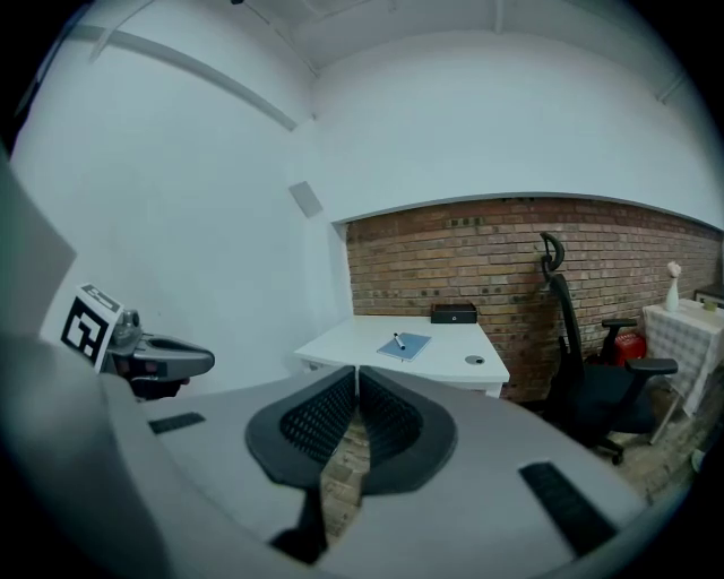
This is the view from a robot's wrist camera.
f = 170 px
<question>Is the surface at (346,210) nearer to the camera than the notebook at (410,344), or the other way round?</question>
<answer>The notebook at (410,344).</answer>
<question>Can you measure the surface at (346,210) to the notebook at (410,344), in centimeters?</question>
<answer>84.6 cm.</answer>
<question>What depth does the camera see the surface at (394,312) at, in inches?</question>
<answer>44.1 in.</answer>
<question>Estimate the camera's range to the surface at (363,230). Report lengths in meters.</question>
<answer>1.156 m.</answer>
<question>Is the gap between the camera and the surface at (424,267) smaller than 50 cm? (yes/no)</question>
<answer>No.</answer>
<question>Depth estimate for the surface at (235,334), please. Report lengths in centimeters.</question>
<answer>63.3 cm.</answer>
